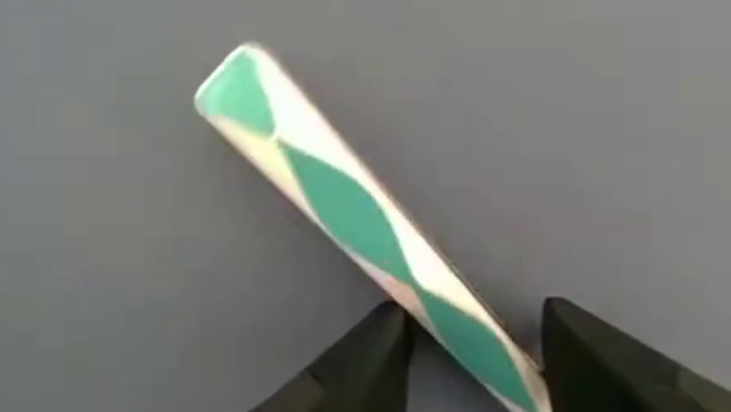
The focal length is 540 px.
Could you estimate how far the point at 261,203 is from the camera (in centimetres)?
10.8

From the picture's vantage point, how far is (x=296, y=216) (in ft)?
0.354

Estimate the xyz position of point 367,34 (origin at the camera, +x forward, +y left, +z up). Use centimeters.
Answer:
(11.0, -0.1, 3.4)

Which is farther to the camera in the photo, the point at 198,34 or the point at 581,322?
the point at 198,34

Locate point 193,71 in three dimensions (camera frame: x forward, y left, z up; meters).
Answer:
(0.109, 0.033, 0.026)

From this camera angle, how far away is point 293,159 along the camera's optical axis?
88 millimetres

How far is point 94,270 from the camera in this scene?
0.350 feet

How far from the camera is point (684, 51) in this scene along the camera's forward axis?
0.111 meters

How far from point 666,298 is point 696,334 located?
1.0 cm

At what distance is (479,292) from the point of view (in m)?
0.108

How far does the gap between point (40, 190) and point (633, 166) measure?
117mm

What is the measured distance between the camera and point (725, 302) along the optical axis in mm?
108

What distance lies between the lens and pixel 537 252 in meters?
0.108

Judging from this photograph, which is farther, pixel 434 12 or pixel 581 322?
pixel 434 12

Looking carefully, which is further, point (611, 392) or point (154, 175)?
point (154, 175)

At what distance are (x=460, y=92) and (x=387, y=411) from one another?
6.3 centimetres

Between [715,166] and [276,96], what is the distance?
0.299 feet

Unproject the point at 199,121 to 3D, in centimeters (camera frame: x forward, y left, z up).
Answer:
(10.8, 3.1, 1.6)

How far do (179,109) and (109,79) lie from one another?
0.014 meters

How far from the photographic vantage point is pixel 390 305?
0.322ft
